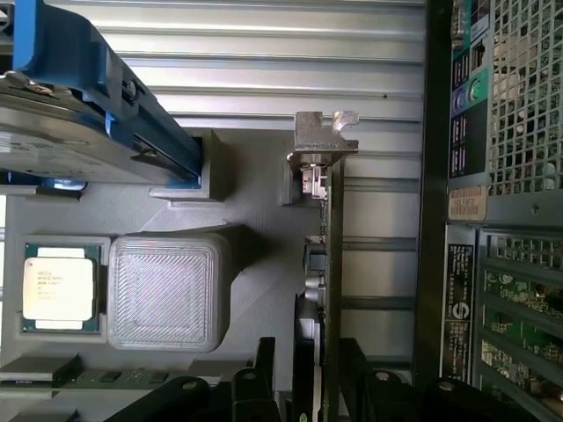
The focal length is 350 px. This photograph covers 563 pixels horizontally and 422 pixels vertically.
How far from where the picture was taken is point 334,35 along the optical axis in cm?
23.1

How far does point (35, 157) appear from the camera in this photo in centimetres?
14.1

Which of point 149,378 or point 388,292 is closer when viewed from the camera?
point 149,378

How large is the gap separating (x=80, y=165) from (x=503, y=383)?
244 millimetres

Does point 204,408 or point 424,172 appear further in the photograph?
point 424,172

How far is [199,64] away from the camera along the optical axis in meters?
0.231

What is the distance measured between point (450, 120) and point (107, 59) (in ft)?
0.643

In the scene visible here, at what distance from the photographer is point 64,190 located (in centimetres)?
21.1

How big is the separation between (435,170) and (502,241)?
0.055 meters

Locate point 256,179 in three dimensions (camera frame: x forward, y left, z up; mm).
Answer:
(223, 16, 23)

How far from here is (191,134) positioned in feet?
0.607

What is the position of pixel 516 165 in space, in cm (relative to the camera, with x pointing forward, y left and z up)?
(15.0, -10.4, 2.2)

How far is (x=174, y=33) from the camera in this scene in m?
0.231

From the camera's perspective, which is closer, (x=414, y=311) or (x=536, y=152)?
(x=536, y=152)

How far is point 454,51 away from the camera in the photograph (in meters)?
0.208

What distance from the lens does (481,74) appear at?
18.1cm

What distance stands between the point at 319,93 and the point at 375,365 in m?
0.184

